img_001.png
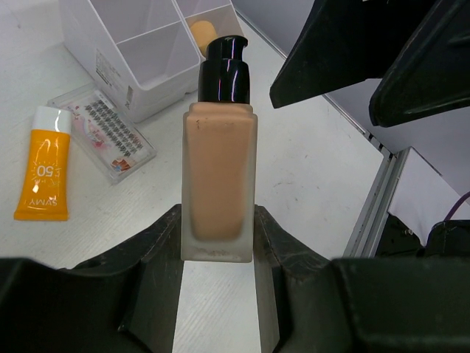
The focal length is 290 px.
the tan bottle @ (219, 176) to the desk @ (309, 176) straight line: 14 inches
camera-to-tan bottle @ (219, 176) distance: 5 inches
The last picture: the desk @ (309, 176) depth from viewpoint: 18 inches
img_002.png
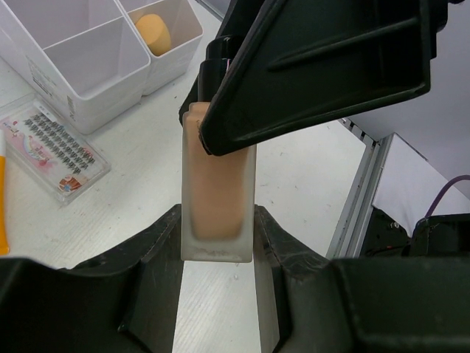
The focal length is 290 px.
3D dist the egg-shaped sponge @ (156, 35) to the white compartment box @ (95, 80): 4 inches
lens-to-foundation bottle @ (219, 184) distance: 5 inches
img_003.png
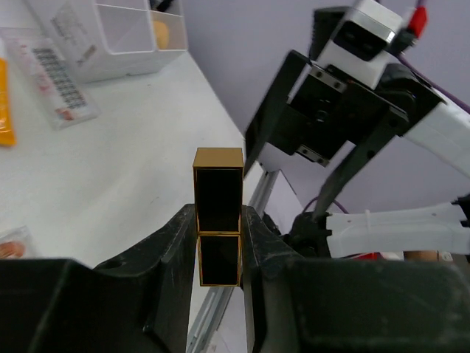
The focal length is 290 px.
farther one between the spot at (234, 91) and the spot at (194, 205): The spot at (234, 91)
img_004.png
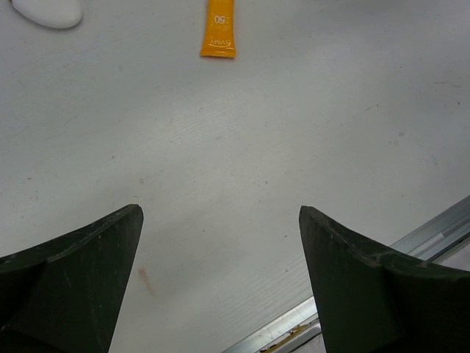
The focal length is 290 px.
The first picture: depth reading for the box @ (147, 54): 13 inches
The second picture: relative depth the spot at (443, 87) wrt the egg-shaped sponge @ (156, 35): 6 inches
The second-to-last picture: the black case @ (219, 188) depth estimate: 5 inches
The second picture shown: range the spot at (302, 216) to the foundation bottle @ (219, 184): 12 inches
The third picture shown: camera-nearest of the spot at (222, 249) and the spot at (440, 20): The spot at (222, 249)
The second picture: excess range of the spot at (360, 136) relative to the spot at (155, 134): 8 inches
